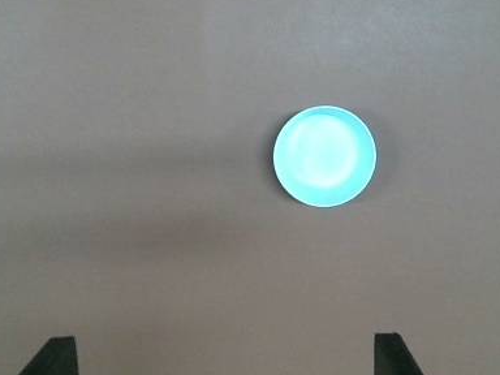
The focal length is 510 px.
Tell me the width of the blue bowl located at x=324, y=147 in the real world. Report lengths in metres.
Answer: 0.122 m
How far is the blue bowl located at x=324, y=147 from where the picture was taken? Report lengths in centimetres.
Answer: 62.5 cm
